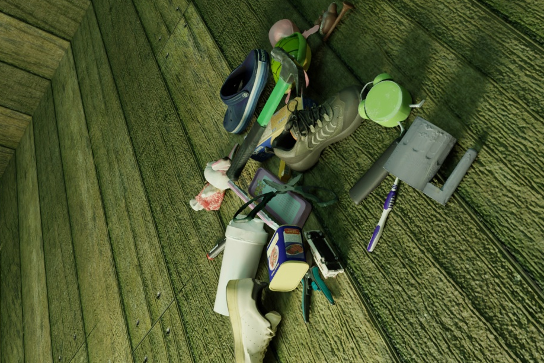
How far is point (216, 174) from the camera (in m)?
1.328
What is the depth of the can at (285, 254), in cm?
110.2
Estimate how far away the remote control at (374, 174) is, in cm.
102.3
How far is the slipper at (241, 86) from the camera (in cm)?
134.0
